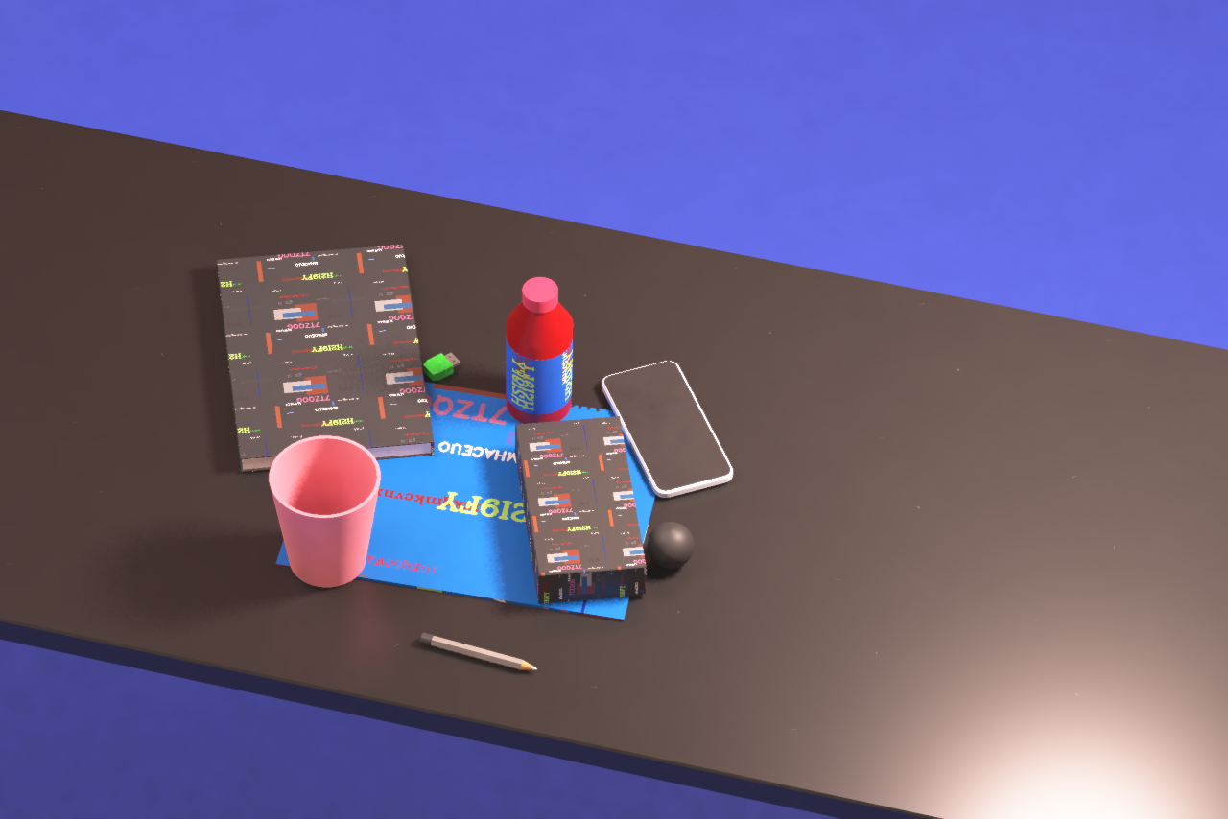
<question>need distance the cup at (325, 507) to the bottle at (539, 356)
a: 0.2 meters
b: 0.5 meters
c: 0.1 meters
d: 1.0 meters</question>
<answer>a: 0.2 meters</answer>
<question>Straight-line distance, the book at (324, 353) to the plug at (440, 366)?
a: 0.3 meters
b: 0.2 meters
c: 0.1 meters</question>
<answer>c: 0.1 meters</answer>
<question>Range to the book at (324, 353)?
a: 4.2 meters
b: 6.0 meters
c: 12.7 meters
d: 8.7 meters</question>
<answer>a: 4.2 meters</answer>
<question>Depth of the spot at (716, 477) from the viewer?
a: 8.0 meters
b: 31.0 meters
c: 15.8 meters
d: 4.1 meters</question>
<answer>d: 4.1 meters</answer>
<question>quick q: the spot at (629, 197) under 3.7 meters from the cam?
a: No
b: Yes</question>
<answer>a: No</answer>
